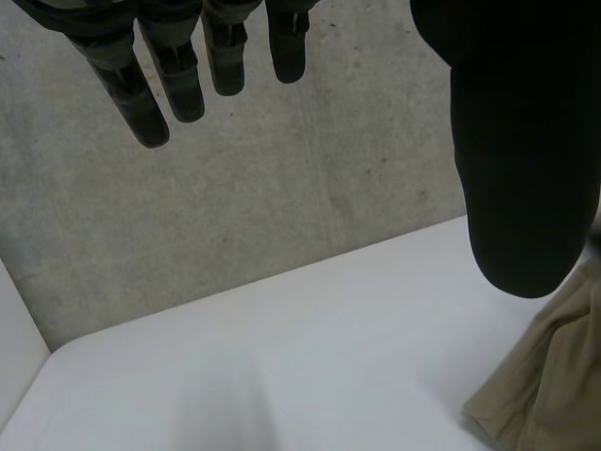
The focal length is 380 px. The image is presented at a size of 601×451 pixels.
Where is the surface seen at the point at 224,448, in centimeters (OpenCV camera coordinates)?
(-8.6, 25.2, 42.4)

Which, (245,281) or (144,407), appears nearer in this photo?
(144,407)

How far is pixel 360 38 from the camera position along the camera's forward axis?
693 mm

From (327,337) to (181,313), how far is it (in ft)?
0.965

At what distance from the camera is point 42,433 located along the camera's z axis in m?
0.486

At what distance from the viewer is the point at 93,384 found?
22.16 inches

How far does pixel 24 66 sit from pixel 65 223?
0.247 metres

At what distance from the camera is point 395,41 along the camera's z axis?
711 millimetres

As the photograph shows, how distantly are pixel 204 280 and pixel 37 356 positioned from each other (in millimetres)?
301

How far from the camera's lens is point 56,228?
64.5cm

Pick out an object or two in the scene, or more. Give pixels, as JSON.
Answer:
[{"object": "shorts", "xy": [554, 384]}]

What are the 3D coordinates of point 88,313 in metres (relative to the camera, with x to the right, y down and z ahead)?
(-0.390, 0.162, 0.696)

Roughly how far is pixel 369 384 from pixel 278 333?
0.177 m

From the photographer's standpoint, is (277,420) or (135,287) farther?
(135,287)

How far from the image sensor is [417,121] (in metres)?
0.764

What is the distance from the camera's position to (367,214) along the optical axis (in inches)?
31.05

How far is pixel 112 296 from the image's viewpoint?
699 mm
